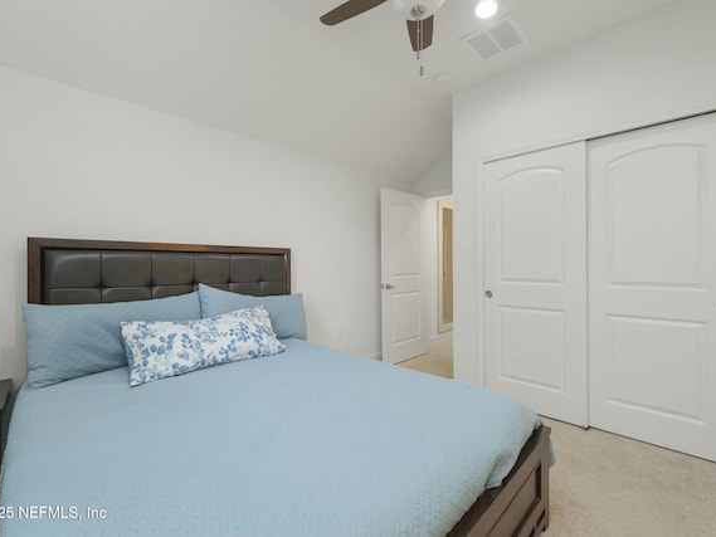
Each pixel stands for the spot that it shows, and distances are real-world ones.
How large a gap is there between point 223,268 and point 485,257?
2066 millimetres

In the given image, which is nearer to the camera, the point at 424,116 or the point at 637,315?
the point at 637,315

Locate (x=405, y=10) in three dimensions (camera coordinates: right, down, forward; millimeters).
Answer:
(199, -1060, 1342)

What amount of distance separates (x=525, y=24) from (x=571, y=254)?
1.54 meters

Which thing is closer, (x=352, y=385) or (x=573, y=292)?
(x=352, y=385)

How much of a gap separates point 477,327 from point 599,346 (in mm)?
841

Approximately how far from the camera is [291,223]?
304 centimetres

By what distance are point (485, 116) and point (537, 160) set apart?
59cm

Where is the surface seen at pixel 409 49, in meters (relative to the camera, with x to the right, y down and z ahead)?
(0.37, -1.56, 2.33)

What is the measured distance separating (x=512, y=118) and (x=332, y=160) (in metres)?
1.68

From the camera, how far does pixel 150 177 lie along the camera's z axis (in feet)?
7.44

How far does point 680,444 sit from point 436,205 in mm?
3321

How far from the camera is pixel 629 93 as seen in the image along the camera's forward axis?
6.62 ft

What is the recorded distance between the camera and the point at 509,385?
2.59m

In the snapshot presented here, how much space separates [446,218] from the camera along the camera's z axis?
5.12 metres

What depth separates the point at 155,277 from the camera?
216 cm

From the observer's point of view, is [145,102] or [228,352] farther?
[145,102]

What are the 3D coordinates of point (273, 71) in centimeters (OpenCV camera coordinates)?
(-58, -138, 232)

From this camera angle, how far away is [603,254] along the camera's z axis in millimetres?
2149

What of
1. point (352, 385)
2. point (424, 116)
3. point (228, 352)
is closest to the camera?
point (352, 385)

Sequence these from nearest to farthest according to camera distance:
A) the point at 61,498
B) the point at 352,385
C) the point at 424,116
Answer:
the point at 61,498, the point at 352,385, the point at 424,116

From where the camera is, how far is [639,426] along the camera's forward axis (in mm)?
2028

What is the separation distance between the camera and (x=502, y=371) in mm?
2630
